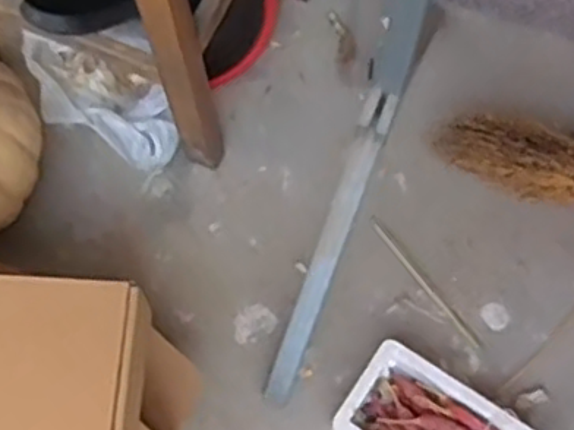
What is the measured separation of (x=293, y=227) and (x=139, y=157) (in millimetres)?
189

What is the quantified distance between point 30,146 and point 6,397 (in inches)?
12.30

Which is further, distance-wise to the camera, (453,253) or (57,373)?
(453,253)

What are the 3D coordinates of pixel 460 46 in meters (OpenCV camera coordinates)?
(0.240, -0.232, 1.193)

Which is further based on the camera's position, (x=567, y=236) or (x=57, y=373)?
(x=567, y=236)

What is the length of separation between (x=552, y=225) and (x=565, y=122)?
26.7 centimetres

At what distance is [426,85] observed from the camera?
123.4 cm

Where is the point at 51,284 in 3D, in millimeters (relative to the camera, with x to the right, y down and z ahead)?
(-191, 57, 702)

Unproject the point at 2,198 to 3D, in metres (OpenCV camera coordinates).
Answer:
(-0.289, -0.016, 0.882)

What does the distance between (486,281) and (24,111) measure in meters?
0.529

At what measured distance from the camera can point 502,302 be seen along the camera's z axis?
3.121 feet

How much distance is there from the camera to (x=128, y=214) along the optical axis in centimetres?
97.2

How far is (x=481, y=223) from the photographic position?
0.963m

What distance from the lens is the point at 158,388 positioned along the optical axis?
83.0 centimetres

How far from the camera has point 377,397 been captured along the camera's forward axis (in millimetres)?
876

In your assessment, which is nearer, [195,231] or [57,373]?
[57,373]

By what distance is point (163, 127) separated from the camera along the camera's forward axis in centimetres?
97.0

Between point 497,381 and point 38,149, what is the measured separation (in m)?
0.546

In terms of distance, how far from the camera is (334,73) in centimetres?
103.6

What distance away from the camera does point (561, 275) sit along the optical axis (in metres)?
0.947

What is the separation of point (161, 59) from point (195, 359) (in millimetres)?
312
